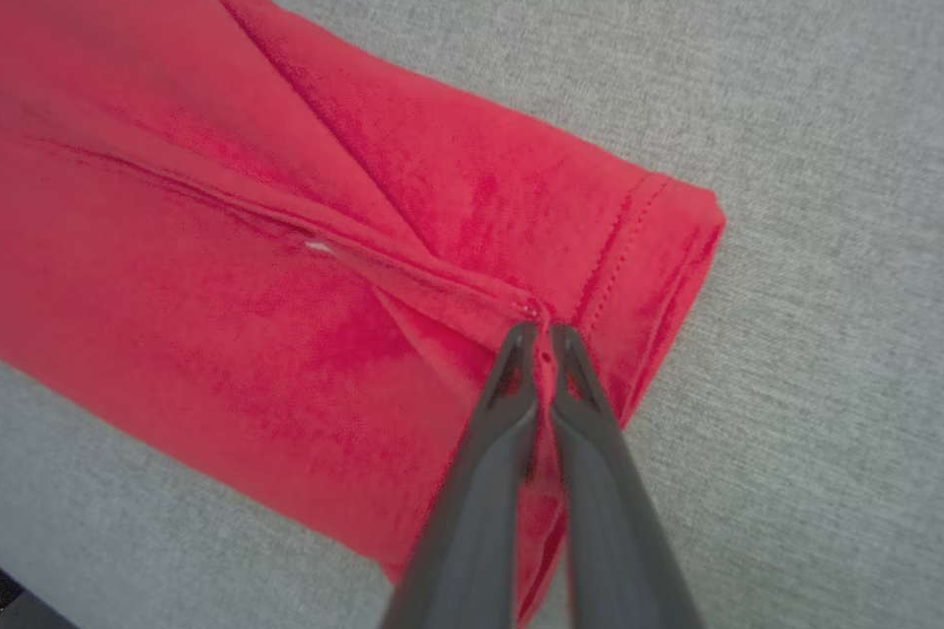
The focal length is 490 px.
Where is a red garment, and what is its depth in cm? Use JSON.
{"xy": [229, 223], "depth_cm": 14.6}
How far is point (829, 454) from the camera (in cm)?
11.7
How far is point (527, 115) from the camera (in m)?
0.131
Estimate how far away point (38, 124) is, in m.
0.159
